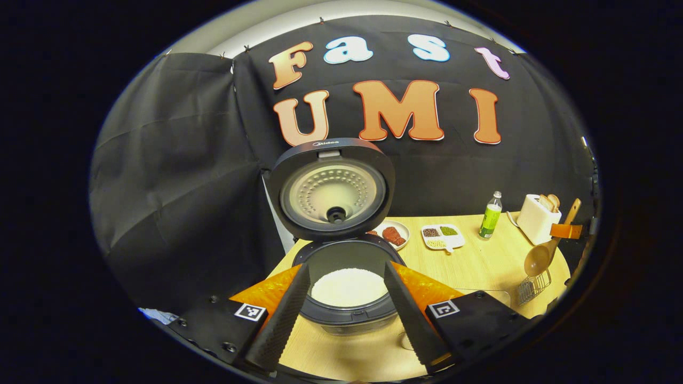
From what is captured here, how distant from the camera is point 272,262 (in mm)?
1057

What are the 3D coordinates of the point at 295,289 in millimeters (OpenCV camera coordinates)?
(-31, 74, 99)

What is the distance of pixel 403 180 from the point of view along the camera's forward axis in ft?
2.282

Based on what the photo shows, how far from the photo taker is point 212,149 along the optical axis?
2.023 feet

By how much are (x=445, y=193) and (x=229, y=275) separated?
3.782 feet

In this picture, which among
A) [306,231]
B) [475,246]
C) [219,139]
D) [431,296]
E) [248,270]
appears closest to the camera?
[431,296]

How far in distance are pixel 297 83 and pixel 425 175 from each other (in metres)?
0.784

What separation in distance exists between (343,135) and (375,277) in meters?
0.630

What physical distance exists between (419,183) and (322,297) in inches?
24.12

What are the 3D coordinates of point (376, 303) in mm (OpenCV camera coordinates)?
(56, 190, 210)

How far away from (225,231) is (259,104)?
2.704 feet

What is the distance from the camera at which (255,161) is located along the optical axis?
94.5 cm

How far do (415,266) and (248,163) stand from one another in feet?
3.279

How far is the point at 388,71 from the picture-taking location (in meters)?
0.499

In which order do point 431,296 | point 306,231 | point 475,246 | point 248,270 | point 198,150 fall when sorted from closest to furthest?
1. point 431,296
2. point 306,231
3. point 475,246
4. point 198,150
5. point 248,270

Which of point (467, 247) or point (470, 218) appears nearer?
point (467, 247)

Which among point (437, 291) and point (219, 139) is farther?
point (219, 139)

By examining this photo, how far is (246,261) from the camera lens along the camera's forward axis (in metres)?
0.811

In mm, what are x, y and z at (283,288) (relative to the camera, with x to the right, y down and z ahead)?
(-39, 72, 95)

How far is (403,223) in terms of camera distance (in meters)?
0.691

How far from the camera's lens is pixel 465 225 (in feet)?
1.856

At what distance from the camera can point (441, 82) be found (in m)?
0.446

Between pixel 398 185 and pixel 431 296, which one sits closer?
pixel 431 296
